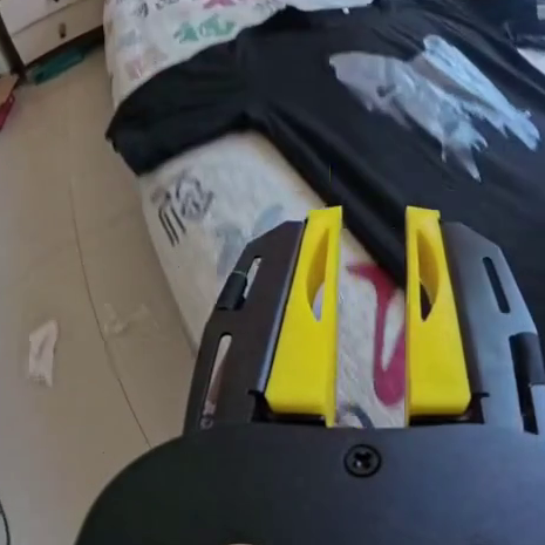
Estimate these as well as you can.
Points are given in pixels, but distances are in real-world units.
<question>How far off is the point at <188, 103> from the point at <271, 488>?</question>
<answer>41.7 cm</answer>
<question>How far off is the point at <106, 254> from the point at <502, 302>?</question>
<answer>96.3 cm</answer>
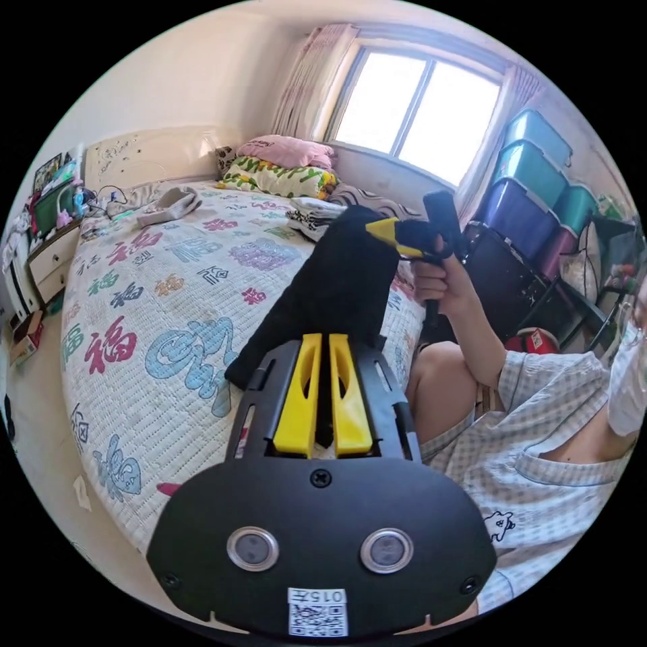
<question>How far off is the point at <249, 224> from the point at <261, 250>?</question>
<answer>23.5 cm</answer>
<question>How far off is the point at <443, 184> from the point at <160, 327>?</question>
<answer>193.1 cm</answer>
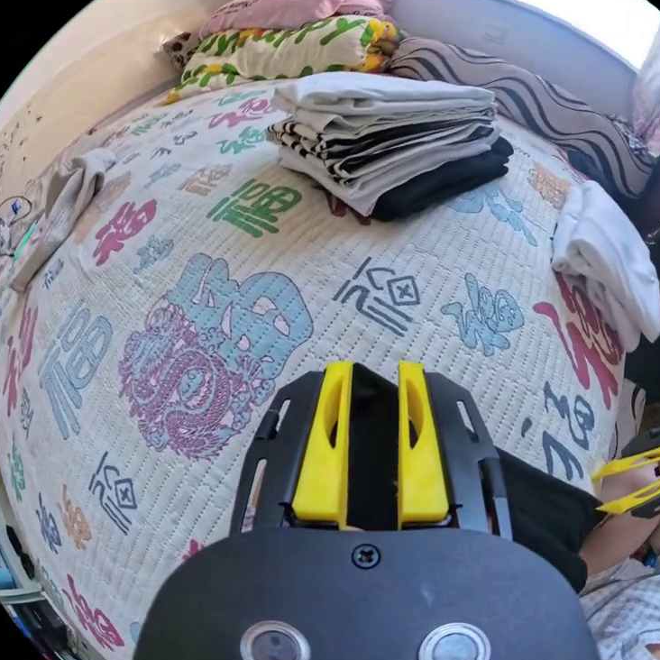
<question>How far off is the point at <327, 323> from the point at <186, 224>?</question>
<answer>23.5 cm</answer>
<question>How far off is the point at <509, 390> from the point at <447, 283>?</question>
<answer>12.3 cm</answer>
